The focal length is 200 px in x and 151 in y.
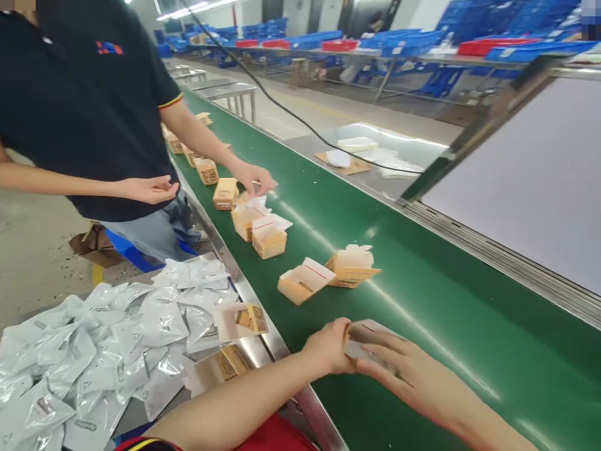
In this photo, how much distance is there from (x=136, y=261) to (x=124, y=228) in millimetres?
527

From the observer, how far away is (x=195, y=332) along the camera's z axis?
0.394 m

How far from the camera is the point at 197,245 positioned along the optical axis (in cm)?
143.0

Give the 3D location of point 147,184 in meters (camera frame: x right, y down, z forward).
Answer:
(-0.341, -0.126, 0.378)

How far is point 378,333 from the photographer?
1.225ft

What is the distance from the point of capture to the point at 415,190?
801mm

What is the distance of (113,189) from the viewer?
13.63 inches

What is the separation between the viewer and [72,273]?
3.750 feet

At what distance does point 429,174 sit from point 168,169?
782mm

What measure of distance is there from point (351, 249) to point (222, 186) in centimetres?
53.7

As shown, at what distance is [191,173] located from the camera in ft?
3.010

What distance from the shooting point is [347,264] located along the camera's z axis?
49.6 cm

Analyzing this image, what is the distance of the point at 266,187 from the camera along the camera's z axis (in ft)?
1.629

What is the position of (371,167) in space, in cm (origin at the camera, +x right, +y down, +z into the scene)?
(30.1, -34.8, 103.0)

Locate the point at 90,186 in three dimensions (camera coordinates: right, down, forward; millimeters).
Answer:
(-449, -117, 326)
